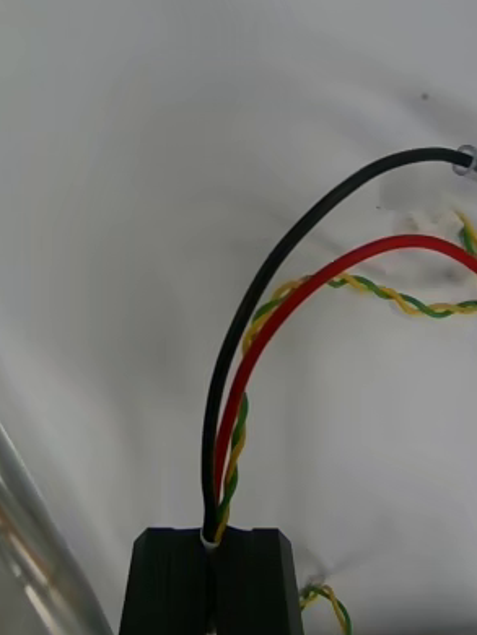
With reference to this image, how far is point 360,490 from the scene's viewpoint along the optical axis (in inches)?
5.50

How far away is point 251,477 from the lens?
0.139m

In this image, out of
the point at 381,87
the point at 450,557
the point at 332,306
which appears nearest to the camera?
the point at 381,87

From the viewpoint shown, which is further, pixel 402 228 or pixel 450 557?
pixel 450 557

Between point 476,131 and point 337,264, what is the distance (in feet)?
0.102

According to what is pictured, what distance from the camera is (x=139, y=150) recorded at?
0.338 ft

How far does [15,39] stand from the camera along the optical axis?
0.094 meters

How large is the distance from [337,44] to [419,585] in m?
0.120

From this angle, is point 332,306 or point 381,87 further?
point 332,306

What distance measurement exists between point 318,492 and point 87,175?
3.19 inches

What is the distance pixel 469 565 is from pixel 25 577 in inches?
3.88

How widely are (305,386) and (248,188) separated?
0.137ft

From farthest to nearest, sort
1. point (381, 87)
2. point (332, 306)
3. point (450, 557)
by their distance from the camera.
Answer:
point (450, 557)
point (332, 306)
point (381, 87)

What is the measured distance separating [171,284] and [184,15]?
0.046 metres

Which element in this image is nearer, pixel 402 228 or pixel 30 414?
pixel 402 228

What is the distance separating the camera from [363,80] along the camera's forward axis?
3.79 inches

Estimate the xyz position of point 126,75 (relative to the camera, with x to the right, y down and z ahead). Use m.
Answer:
(-0.018, -0.038, 0.097)

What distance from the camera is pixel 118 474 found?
0.461 feet

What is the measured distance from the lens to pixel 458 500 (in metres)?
0.140

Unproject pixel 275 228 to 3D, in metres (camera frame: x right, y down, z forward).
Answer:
(0.006, -0.015, 0.110)

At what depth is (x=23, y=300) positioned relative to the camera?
0.119 meters

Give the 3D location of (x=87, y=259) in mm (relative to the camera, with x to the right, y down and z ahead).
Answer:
(-27, -10, 114)

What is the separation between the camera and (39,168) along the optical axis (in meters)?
0.105
